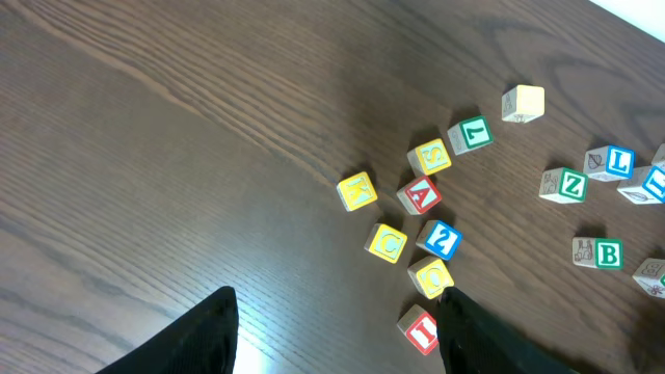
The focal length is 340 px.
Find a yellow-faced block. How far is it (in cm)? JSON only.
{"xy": [356, 191], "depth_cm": 32.9}
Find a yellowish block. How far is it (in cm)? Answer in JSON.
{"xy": [523, 100], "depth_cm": 35.2}
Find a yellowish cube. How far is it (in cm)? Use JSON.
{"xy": [387, 240], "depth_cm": 32.7}
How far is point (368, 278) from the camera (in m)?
0.352
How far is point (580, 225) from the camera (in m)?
0.376
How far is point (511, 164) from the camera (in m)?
0.376
